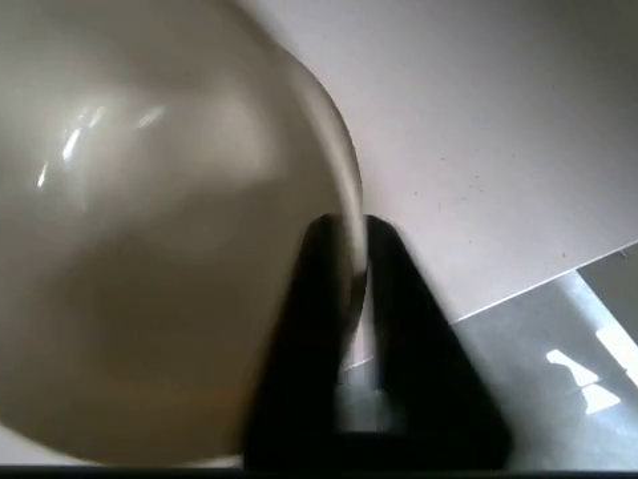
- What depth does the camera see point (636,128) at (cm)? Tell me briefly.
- 15.9 cm, roughly.
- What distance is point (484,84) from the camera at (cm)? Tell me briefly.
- Roughly 16.8 cm from the viewpoint.
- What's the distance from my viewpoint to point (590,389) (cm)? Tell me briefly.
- About 54.7 cm from the camera.
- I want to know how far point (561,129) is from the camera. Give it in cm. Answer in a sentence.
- That's 16.4 cm.
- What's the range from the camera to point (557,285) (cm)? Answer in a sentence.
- It's about 55.8 cm away.
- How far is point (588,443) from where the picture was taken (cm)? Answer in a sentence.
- Its depth is about 54.9 cm.
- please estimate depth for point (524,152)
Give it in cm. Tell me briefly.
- Looks like 16.7 cm.
